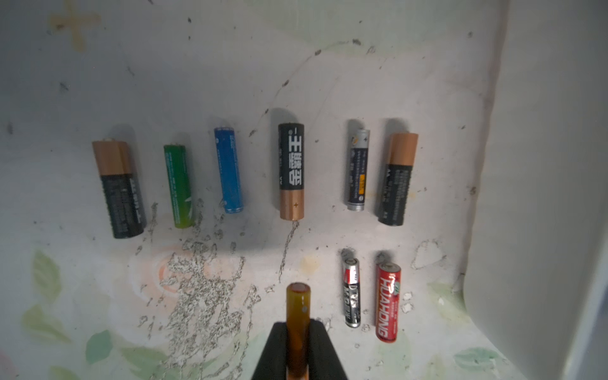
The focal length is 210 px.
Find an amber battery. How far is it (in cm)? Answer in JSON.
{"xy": [404, 141], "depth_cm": 11.5}
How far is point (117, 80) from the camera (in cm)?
11.3
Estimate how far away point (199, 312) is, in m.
0.142
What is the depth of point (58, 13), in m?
0.105
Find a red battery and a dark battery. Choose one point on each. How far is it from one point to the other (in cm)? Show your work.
Red battery: at (389, 271), depth ≈ 13.1 cm
Dark battery: at (351, 285), depth ≈ 13.3 cm
Difference in the image plane ≈ 2.5 cm
Depth difference = 13.3 − 13.1 = 0.2 cm
Straight-line distance = √(difference in the image plane² + depth difference²) = √(2.5² + 0.2²) = 2.5 cm
